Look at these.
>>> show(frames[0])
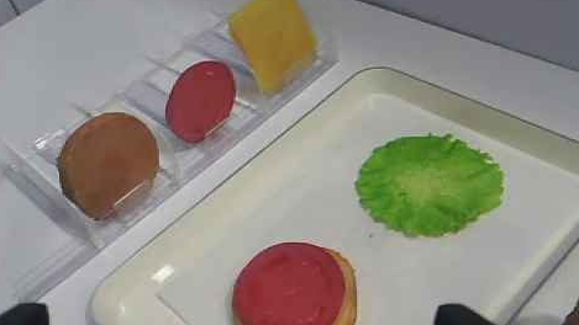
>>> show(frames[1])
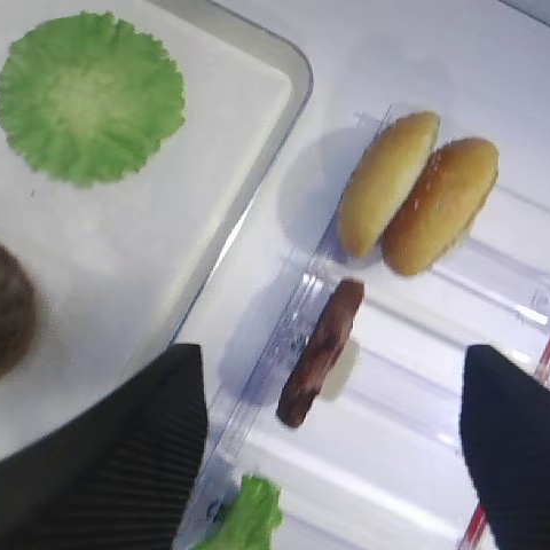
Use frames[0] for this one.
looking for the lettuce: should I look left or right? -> right
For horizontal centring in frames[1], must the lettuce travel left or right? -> right
